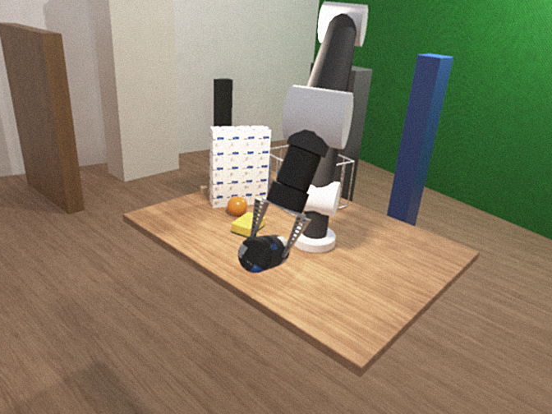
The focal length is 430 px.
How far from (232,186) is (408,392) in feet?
4.033

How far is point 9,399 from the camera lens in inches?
70.64

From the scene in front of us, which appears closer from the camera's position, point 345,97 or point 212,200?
point 345,97

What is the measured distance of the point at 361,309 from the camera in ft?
3.677

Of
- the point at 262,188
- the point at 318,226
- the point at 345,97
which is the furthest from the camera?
the point at 262,188

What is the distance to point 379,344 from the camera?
3.293 ft

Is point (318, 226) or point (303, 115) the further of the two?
point (318, 226)

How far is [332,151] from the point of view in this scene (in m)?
1.279

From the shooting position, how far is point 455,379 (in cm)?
200.8

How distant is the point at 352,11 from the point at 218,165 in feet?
2.255

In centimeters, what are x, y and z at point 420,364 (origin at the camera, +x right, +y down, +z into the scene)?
(70.6, 77.1, 208.8)

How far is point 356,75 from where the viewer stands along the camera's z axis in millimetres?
2757

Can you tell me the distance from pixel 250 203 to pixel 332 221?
32.3 cm

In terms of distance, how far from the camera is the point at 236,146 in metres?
1.546

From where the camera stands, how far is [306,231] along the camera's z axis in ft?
4.512

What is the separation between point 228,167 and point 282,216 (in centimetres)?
26.4

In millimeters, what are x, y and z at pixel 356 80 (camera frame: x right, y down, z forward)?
(524, -824, 2780)
